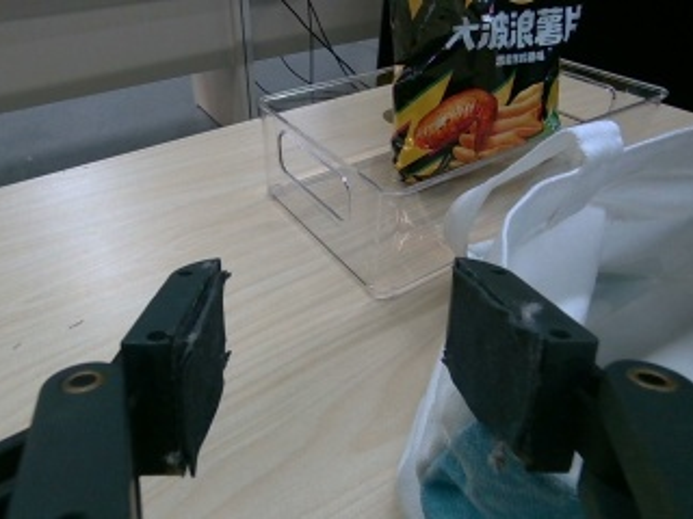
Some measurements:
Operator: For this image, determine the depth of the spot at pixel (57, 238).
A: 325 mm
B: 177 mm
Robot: A
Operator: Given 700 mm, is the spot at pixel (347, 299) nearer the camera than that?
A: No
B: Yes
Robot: B
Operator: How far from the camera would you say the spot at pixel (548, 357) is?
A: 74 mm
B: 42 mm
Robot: A
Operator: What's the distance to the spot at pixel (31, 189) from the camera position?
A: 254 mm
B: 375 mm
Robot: B
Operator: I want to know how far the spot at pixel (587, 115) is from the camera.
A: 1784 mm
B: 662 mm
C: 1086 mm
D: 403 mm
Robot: D
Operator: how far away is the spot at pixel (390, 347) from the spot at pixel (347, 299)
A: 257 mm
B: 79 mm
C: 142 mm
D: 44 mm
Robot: D
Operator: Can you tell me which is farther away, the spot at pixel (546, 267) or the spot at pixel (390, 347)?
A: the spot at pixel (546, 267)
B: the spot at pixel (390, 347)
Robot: B
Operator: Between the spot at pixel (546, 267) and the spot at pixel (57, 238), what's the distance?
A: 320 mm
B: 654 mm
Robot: A
